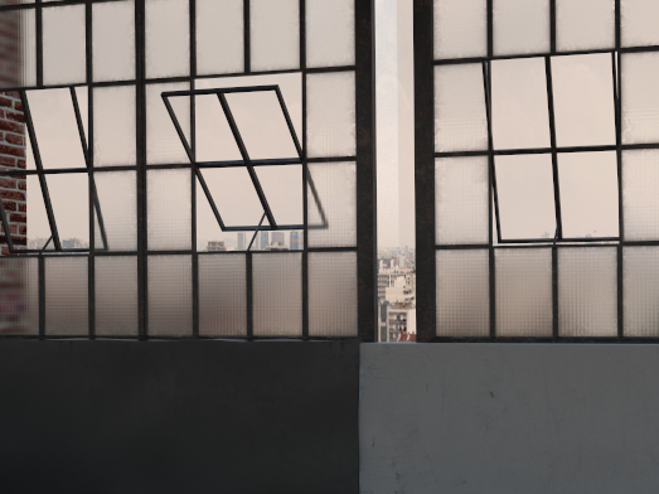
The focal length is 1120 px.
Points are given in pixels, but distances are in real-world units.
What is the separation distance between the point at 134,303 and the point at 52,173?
2.79ft

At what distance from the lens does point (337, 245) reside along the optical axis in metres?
5.62

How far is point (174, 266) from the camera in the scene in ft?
19.5

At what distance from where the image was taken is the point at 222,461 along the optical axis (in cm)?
564

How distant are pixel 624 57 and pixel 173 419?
284cm

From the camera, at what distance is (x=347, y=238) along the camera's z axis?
5601mm

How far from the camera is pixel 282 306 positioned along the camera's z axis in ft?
18.8

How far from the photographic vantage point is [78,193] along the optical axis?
6.22 m

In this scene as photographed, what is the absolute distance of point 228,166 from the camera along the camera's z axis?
585cm

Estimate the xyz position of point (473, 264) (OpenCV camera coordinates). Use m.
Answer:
(0.69, 0.08, 5.36)

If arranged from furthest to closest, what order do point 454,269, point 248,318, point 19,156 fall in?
point 19,156 → point 248,318 → point 454,269

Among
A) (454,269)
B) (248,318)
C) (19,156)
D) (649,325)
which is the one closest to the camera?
(649,325)

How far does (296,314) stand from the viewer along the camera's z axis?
5.69 meters

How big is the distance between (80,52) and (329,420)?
7.94ft

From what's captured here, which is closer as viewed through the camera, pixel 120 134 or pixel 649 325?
pixel 649 325

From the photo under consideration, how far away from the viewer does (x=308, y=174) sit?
18.7 feet

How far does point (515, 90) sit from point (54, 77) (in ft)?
8.41

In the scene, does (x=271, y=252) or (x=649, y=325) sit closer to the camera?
(x=649, y=325)

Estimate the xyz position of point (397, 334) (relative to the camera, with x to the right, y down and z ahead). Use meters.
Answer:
(2.06, 2.66, 33.77)

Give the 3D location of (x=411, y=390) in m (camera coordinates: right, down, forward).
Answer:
(0.39, 0.68, 5.30)

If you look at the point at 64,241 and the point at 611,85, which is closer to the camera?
the point at 611,85

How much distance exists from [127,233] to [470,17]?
213 centimetres

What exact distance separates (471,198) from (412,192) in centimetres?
2846
